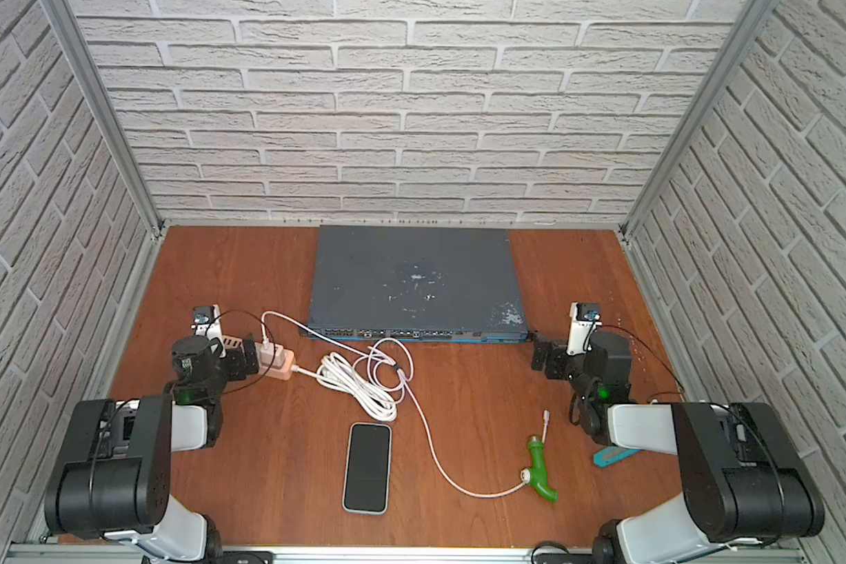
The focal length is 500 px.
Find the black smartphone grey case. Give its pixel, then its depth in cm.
(367, 487), 83.6 cm
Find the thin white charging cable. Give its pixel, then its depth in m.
(403, 387), 0.951 m
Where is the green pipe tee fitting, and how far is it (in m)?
(538, 471), 0.847 m
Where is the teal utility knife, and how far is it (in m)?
(609, 455), 0.880 m
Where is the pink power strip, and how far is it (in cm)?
(283, 372), 95.0 cm
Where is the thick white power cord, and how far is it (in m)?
(334, 370), 0.933 m
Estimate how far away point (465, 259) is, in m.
1.11
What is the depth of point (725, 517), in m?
0.45
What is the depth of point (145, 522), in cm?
45.4
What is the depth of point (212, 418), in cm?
72.2
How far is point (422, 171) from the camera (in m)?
1.14
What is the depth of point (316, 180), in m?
1.17
